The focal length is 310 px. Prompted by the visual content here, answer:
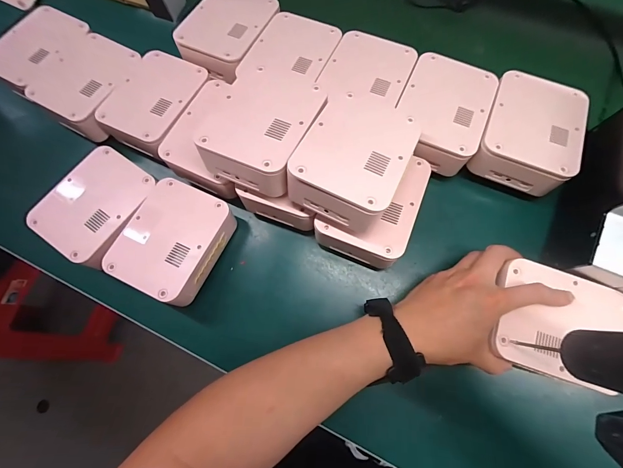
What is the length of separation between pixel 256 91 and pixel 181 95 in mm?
115

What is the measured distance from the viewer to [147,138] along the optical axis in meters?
0.37

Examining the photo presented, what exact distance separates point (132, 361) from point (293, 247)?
3.626ft

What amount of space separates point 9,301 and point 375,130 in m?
0.89

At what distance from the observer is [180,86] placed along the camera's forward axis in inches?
15.39

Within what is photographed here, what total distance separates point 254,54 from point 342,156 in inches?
8.18

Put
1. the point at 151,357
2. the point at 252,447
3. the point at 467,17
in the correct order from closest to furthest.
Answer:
the point at 252,447, the point at 467,17, the point at 151,357

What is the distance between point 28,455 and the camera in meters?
1.12

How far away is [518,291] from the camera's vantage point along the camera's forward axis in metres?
0.28

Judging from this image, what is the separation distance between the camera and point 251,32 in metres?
0.40

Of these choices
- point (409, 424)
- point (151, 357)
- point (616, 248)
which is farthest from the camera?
point (151, 357)

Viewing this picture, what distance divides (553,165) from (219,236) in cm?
36.5

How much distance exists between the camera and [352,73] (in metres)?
0.37

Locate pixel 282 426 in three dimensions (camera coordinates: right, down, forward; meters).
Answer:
(-0.025, 0.163, 0.264)

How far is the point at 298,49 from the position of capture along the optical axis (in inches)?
15.44

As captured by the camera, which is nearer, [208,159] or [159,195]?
[208,159]

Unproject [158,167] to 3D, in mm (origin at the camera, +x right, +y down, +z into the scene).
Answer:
(-209, -91, 426)

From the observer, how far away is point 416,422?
0.34 metres

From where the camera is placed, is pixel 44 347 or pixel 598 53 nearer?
pixel 598 53

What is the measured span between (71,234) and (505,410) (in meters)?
0.51

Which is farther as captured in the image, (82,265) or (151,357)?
(151,357)

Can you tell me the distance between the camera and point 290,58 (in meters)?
0.39

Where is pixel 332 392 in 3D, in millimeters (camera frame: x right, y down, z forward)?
(19, 141, 278)
